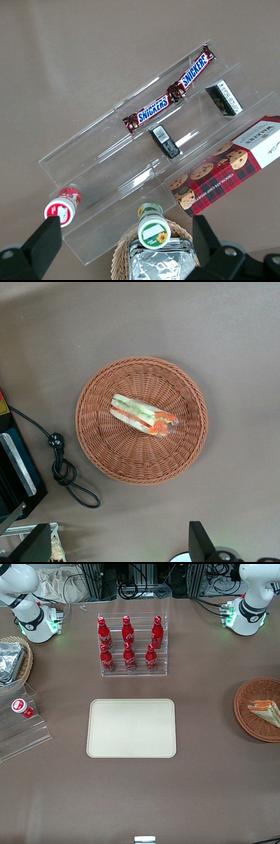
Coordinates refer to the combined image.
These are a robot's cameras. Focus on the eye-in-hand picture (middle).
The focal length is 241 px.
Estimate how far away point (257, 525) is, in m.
0.659
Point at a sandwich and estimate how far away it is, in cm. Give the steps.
Location: (142, 415)
Edges: (137, 429), (147, 404)
Size in the image = √((147 - 137)² + (429 - 404)²) = 27 px
Actual size ≈ 5.4 cm
Distance from the camera = focal length × actual size / size in the image = 241 × 5.4 / 27 = 48.2 cm
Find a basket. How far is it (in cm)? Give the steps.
Location: (102, 443)
Edges: (75, 420), (207, 420)
Size in the image = 207 - 75 = 132 px
Actual size ≈ 29.4 cm
Distance from the camera = focal length × actual size / size in the image = 241 × 29.4 / 132 = 53.7 cm
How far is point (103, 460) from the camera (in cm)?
57.1
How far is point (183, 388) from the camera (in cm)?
53.1
